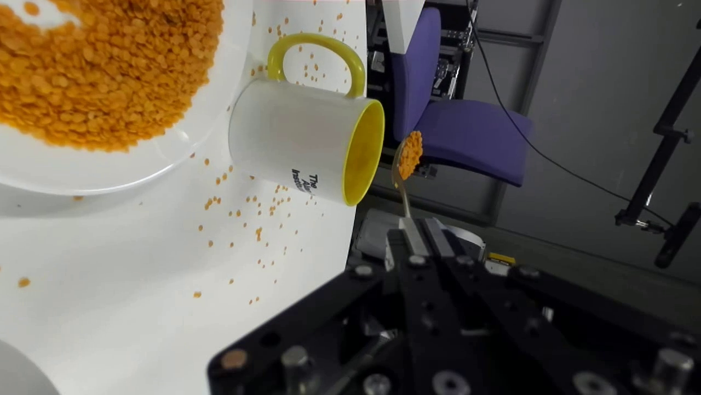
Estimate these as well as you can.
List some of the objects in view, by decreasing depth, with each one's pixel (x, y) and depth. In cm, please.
- purple office chair: [475, 136]; 151.3 cm
- white and yellow mug: [327, 145]; 24.8 cm
- orange lentil: [118, 78]; 17.1 cm
- white plate: [27, 162]; 14.6 cm

